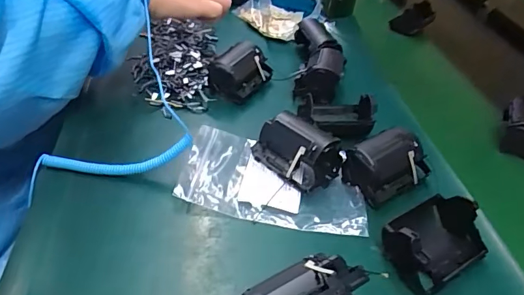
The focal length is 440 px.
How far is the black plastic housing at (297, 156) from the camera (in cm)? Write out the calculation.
Opposite edges: (260, 131), (338, 174)
True size ~ 7.8 cm
Apparent size = sqrt((338 - 260)**2 + (174 - 131)**2) = 89 px
Depth = focal length * true size / apparent size = 440 * 7.8 / 89 = 38.6 cm
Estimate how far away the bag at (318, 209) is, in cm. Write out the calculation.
Opposite edges: (182, 167), (368, 229)
True size ~ 16.8 cm
Apparent size = sqrt((368 - 182)**2 + (229 - 167)**2) = 196 px
Depth = focal length * true size / apparent size = 440 * 16.8 / 196 = 37.7 cm
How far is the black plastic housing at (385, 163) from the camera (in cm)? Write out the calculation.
Opposite edges: (342, 181), (418, 138)
True size ~ 7.6 cm
Apparent size = sqrt((418 - 342)**2 + (181 - 138)**2) = 87 px
Depth = focal length * true size / apparent size = 440 * 7.6 / 87 = 38.4 cm
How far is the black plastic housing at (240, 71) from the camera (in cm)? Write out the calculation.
Opposite edges: (214, 89), (262, 51)
True size ~ 6.6 cm
Apparent size = sqrt((262 - 214)**2 + (89 - 51)**2) = 61 px
Depth = focal length * true size / apparent size = 440 * 6.6 / 61 = 47.6 cm
